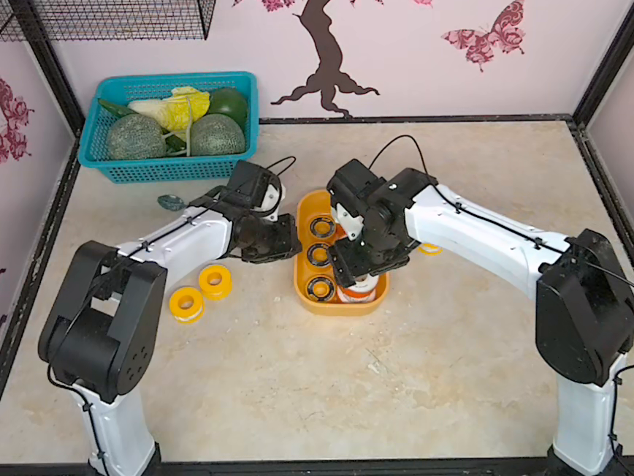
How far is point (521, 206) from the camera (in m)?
1.08
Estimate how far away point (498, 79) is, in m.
1.20
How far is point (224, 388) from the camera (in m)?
0.86
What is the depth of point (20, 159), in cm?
103.7
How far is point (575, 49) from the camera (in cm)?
114.9
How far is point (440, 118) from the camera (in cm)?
125.2
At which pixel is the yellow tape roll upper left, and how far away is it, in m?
(216, 282), 0.962 m
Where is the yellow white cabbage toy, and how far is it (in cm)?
(175, 113), 113.1 cm
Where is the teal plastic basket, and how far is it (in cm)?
(98, 160), 108.7 cm
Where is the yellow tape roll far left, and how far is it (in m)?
(186, 306), 0.932 m
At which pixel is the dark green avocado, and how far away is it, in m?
(230, 101), 1.158 m
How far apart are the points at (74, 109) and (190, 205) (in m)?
0.66
